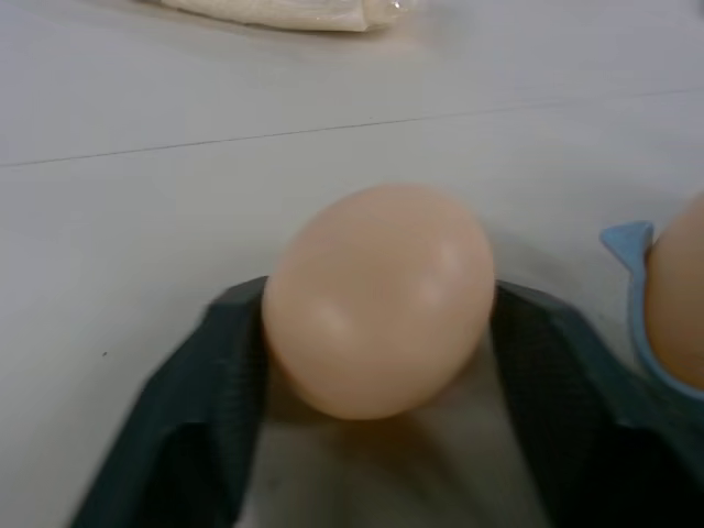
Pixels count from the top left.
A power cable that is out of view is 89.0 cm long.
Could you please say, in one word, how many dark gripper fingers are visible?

Two

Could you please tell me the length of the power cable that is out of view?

89.0 cm

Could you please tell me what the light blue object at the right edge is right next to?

A tan, egg-like object

Camera distance of the spot at x=516, y=426 (m)?

0.081 m

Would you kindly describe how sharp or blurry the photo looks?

Soft and somewhat blurry

What's the range from the camera to the smooth tan-orange egg at x=376, y=300 (m)?

0.073 m

